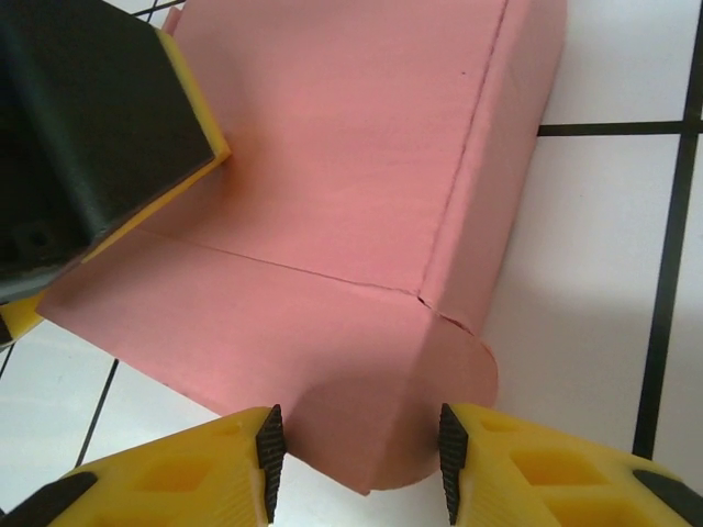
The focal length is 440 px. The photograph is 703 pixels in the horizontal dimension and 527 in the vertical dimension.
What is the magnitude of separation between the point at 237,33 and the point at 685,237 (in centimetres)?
15.1

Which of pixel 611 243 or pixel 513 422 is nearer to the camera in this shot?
pixel 513 422

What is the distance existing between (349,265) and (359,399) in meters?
0.030

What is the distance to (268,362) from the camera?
0.101 meters

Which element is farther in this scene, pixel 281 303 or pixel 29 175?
pixel 281 303

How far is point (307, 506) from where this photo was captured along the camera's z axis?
0.132 metres

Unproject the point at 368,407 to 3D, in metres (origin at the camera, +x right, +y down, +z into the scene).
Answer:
(0.003, 0.028, 0.087)

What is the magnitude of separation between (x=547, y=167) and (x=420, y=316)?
0.233ft

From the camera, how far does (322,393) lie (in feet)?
0.304

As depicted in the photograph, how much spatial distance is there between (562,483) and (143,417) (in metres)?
0.165

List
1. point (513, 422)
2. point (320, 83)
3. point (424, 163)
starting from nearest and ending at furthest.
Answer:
1. point (513, 422)
2. point (424, 163)
3. point (320, 83)

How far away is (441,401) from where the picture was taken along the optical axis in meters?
0.095

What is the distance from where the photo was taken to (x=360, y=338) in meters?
0.092

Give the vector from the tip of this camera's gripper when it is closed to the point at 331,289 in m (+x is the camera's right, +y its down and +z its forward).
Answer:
(-0.007, -0.030, 0.007)

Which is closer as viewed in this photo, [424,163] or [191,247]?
[424,163]

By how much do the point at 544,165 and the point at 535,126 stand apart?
11 millimetres

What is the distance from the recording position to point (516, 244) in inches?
4.92

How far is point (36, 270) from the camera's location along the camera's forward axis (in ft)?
0.249

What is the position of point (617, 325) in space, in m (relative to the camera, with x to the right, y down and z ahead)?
(0.066, 0.014, 0.107)

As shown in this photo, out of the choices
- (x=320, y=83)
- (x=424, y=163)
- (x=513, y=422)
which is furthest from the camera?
(x=320, y=83)

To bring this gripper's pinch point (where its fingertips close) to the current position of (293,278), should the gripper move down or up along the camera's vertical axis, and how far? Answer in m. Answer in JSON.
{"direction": "up", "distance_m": 0.032}

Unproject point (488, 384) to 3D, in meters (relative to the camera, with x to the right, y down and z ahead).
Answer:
(0.036, 0.031, 0.113)

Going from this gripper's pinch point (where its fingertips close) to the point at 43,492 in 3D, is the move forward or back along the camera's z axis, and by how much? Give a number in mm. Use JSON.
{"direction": "back", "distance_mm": 34}

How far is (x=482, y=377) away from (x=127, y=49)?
11.6 centimetres

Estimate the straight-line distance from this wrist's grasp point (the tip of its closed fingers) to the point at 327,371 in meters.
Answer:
0.014

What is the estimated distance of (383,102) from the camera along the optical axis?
110mm

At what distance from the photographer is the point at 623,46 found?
0.126 meters
